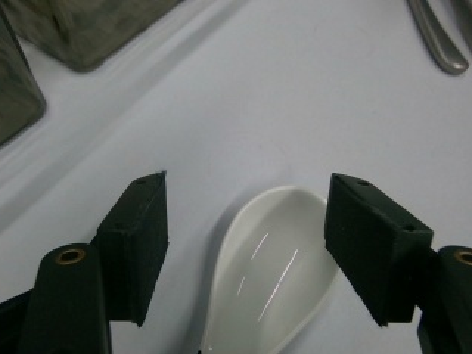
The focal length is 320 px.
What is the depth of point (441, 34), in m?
0.209
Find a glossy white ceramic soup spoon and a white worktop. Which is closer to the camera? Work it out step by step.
Glossy white ceramic soup spoon: pixel (272, 278), depth ≈ 10.8 cm
White worktop: pixel (319, 111), depth ≈ 17.0 cm
Depths: 10.8 < 17.0
Closer to the camera: glossy white ceramic soup spoon
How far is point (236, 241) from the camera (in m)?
0.114
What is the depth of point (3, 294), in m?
0.113
